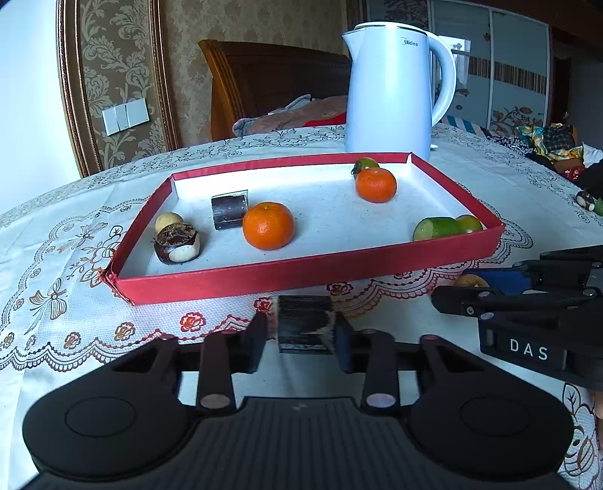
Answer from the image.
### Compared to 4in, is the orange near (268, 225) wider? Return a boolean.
false

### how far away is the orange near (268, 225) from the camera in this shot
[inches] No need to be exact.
approx. 9in

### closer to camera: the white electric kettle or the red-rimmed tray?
the red-rimmed tray

